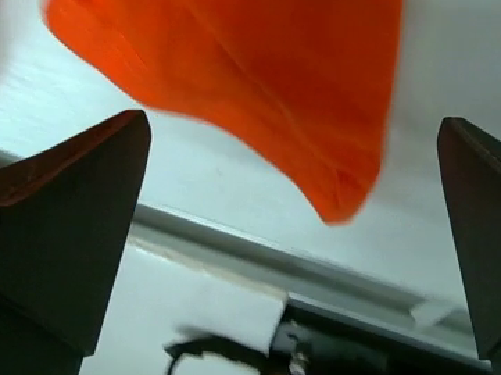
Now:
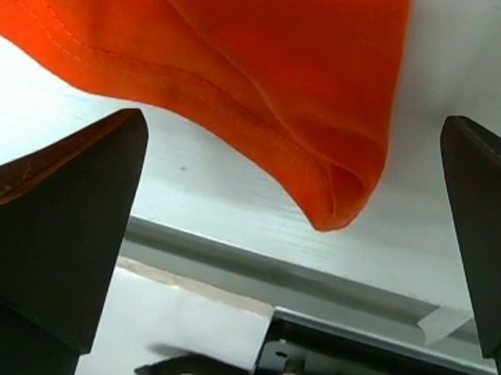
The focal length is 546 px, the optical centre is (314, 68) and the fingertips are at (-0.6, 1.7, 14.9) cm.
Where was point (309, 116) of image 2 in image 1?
[320, 130]
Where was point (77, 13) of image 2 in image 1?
[151, 51]
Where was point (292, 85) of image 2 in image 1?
[310, 109]
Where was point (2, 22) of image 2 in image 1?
[96, 58]
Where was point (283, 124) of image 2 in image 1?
[301, 136]
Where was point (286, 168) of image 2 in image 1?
[301, 173]
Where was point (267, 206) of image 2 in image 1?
[284, 204]
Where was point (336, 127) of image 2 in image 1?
[341, 139]
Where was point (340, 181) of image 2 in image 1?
[344, 184]
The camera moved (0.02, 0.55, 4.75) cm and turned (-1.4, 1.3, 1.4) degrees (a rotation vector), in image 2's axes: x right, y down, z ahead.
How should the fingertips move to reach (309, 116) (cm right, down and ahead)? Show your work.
Match in image 1: (320, 130)
Lens distortion: small
Corrected for the turn = (320, 130) rotated by (1.4, -1.3, -1.4) degrees = (309, 117)
Disparity in y = 117 − 116 = 1 px, too small to triangulate
Depth by eye ≈ 14.6 cm
Right of the camera = (x − centre x) × depth / focal length = (309 − 314) × 14.6 / 546 = -0.1 cm
Down from the camera = (y − centre y) × depth / focal length = (116 − 68) × 14.6 / 546 = 1.3 cm
Offset = (right, down, depth) − fingertips = (-0.1, 1.3, 14.6) − (-0.6, 1.7, 14.9) = (0.5, -0.4, -0.3) cm
Is that point where the fingertips would close? yes
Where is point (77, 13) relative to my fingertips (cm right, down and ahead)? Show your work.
Match in image 1: (151, 51)
Lens distortion: small
Corrected for the turn = (151, 51) rotated by (1.4, -1.3, -1.4) degrees = (137, 42)
Disparity in x = 137 − 77 = 60 px
Pixels from centre = 137 − 314 = -177 px
Depth = (focal length × move right − pixels from centre × move ahead) / disparity = (546 × 0.02 − (-177) × 4.75) / 60 = (10.92 − (-840.75)) / 60 = 851.67 / 60 = 14.2 cm
Right of the camera = (x − centre x) × depth / focal length = (77 − 314) × 14.2 / 546 = -6.2 cm
Down from the camera = (y − centre y) × depth / focal length = (13 − 68) × 14.2 / 546 = -1.4 cm
Offset = (right, down, depth) − fingertips = (-6.2, -1.4, 14.2) − (-0.6, 1.7, 14.9) = (-5.6, -3.1, -0.7) cm
Is that point where the fingertips would close? no
